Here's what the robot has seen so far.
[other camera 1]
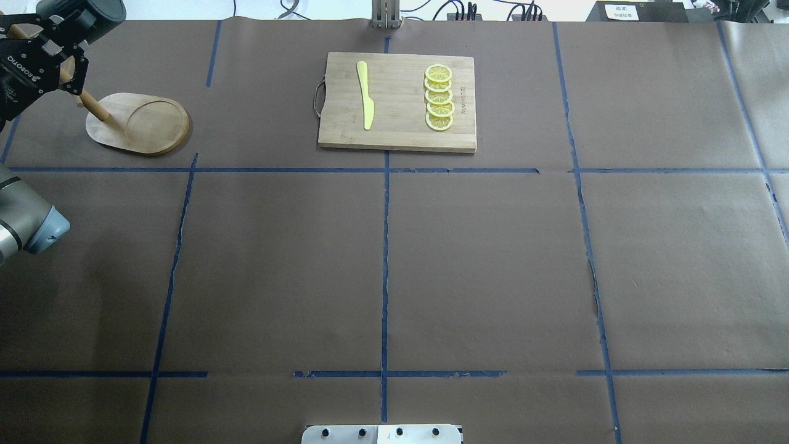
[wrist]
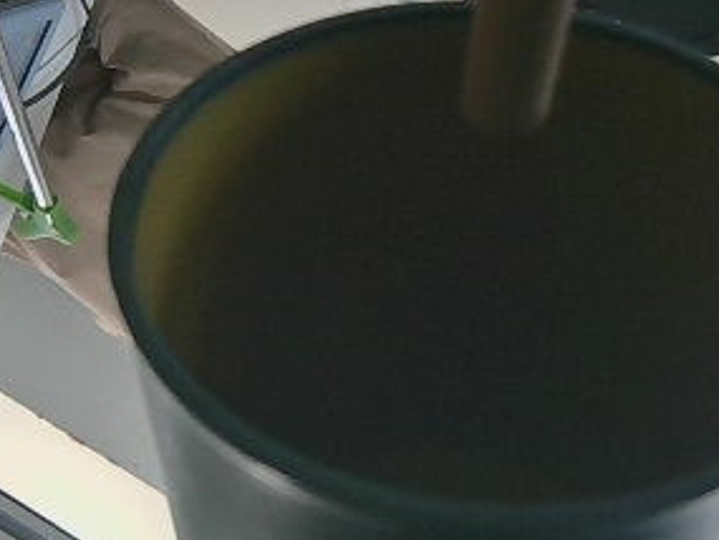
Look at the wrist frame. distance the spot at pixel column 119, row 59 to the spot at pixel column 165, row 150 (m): 1.403
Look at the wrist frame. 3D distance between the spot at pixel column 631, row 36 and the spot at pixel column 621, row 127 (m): 0.012
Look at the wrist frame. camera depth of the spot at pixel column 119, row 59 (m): 1.485
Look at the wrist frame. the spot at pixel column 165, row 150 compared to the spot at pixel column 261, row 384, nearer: spot at pixel column 165, row 150
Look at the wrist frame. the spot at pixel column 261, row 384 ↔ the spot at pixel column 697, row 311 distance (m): 0.059
